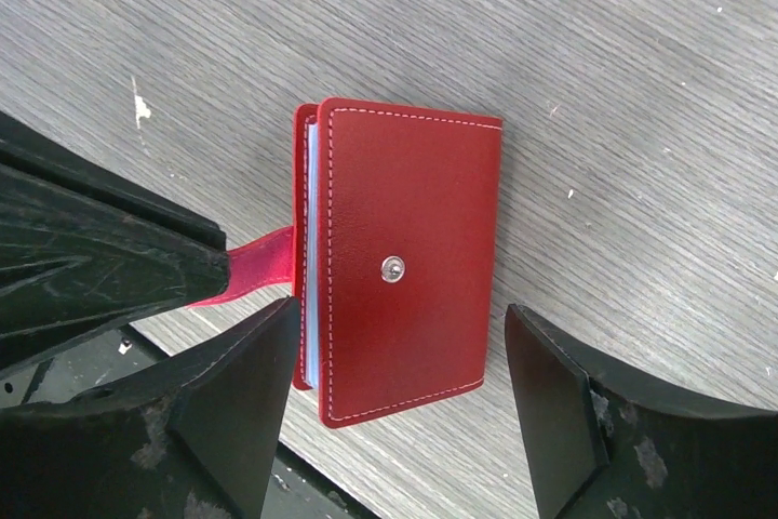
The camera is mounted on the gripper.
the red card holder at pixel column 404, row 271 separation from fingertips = 16 millimeters.
